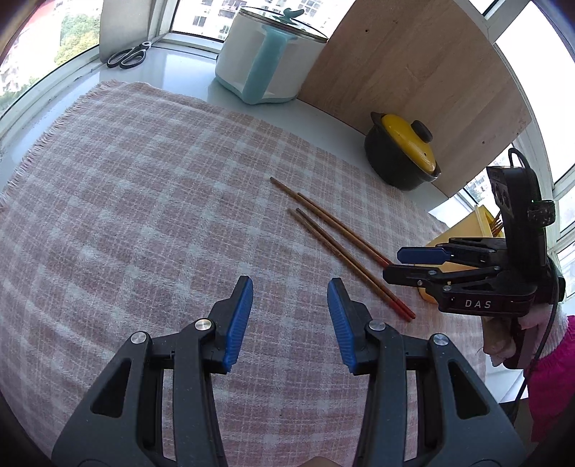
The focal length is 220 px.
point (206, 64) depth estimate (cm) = 34.9
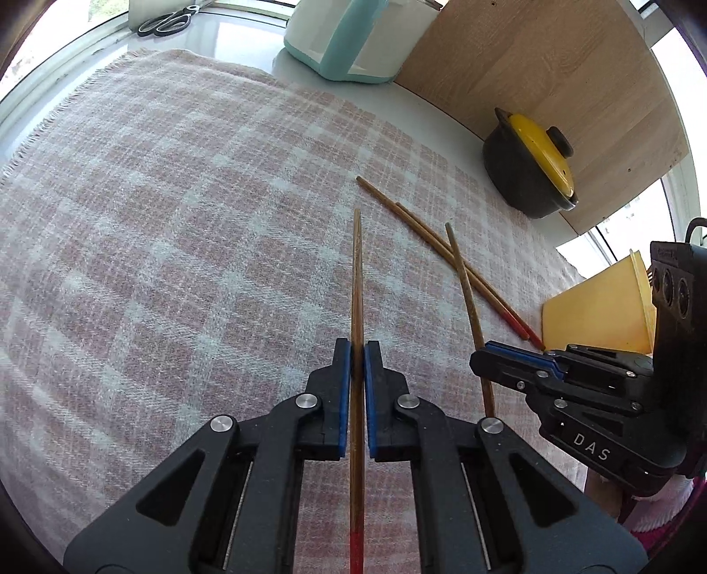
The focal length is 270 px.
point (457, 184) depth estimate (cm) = 27.3
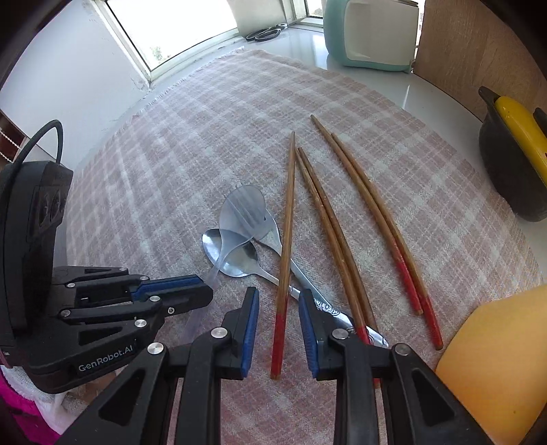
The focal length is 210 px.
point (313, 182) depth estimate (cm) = 17.4
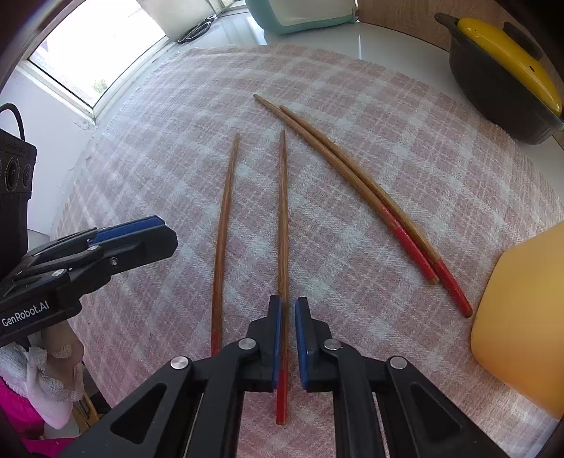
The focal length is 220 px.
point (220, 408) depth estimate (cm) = 4.7
